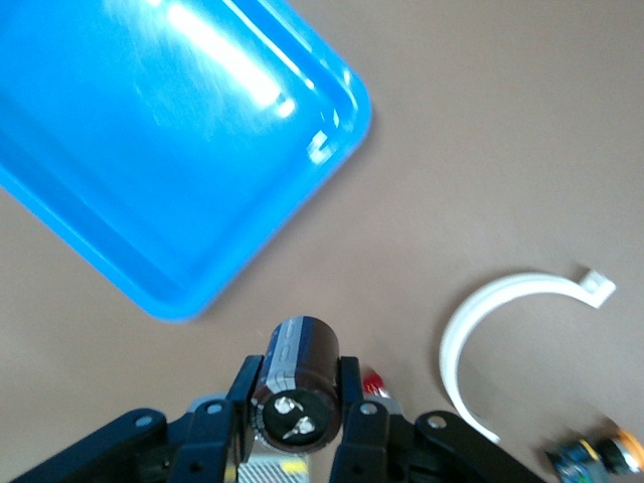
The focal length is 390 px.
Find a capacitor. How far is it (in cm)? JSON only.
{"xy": [296, 413], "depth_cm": 12.3}
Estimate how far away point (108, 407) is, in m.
0.389
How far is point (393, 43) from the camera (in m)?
0.320
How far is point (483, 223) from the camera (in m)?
0.347
